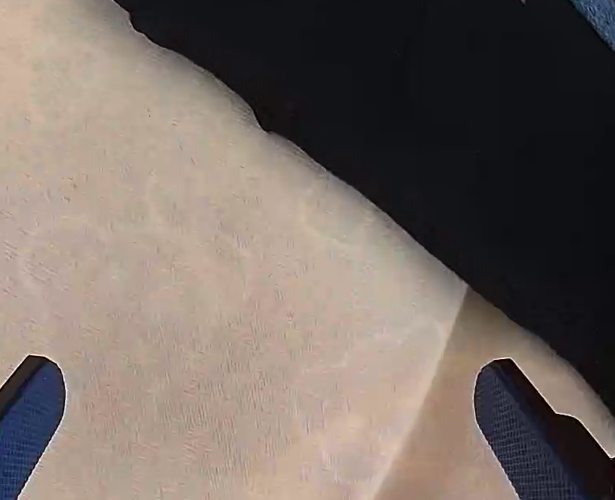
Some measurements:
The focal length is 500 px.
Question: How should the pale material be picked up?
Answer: Pinch it gently by an edge

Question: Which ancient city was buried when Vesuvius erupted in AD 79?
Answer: Pompeii was buried by the eruption of Vesuvius in AD 79.

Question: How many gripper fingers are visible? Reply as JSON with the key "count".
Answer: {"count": 2}

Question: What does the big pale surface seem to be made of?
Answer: Soft, fuzzy fabric

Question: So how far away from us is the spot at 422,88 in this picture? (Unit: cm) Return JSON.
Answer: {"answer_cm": 17.6}

